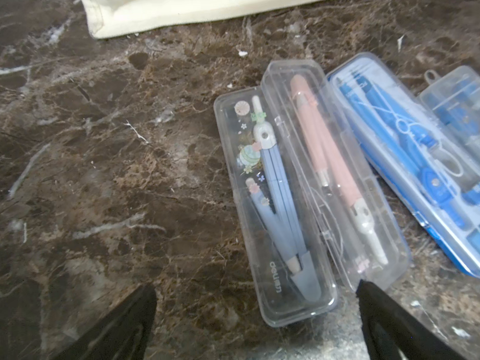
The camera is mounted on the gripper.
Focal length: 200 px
Lining up the fingers on the marble at column 94, row 155 means moving them 117 mm to the left and 37 mm up.
Measured along the approach axis, the fingertips are short of the marble at column 94, row 155 by 75 mm.
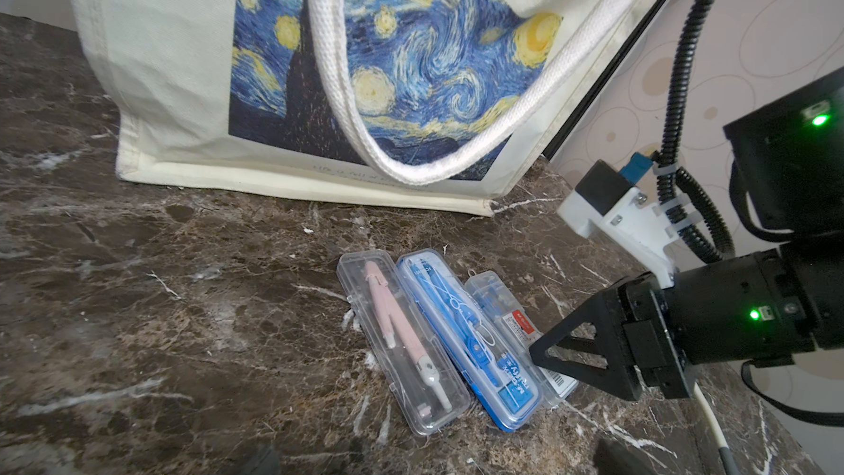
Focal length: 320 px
Lining up the fingers on the cream canvas bag at column 177, row 96 means moving them 153 mm to the left and 95 mm up.
Measured along the approach axis, the fingertips are short of the pink compass at column 407, row 338 by 125 mm.
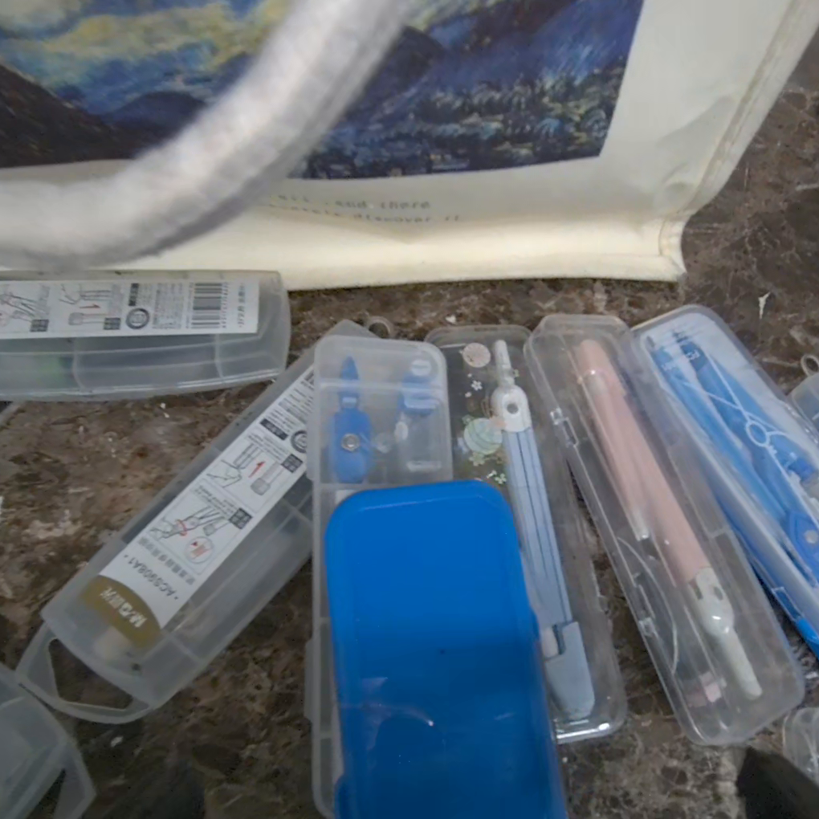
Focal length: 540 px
Lining up the fingers on the pastel planet-print case at column 485, row 433 means moving them 6 mm to the right and 17 mm up.
Measured along the approach axis, the fingertips are short of the pastel planet-print case at column 485, row 433 by 112 mm.
